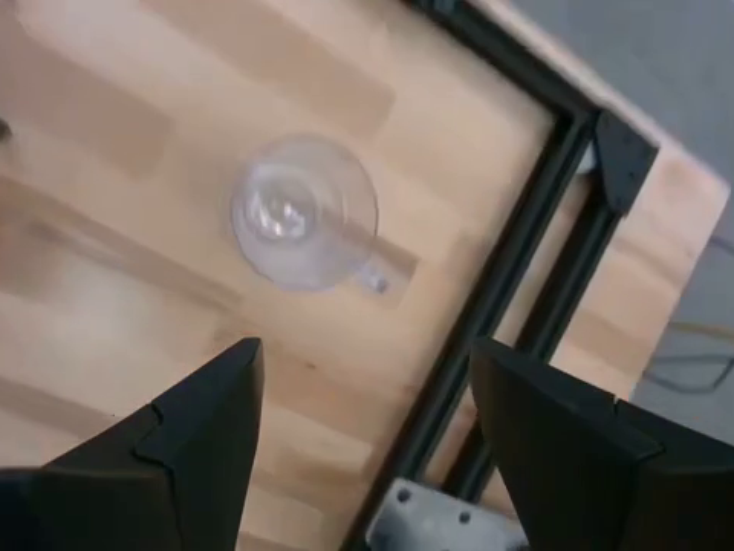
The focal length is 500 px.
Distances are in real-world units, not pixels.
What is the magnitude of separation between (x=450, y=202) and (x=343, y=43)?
0.128m

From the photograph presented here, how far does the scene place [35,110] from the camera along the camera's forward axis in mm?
262

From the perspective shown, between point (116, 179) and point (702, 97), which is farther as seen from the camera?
point (702, 97)

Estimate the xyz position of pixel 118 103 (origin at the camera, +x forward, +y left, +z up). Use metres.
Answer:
(0.276, 0.143, 0.099)

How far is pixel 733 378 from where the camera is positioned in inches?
64.64

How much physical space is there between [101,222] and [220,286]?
0.079m

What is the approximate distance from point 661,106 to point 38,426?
162.0 centimetres

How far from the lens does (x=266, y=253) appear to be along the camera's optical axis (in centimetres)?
31.6

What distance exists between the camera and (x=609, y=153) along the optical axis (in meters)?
0.369

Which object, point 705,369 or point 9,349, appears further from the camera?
point 705,369

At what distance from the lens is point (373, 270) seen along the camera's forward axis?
344 mm

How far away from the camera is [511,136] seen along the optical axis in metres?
0.368

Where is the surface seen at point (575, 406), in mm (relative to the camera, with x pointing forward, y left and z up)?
(77, -31, -20)

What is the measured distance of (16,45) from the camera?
0.838 ft

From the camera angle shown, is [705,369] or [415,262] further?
[705,369]

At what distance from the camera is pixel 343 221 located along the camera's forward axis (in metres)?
0.332

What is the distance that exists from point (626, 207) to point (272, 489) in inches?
12.77

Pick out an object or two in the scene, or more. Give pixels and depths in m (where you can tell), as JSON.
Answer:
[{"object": "black rail", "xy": [519, 230], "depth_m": 0.361}, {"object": "clear glass mug", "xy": [302, 216]}]
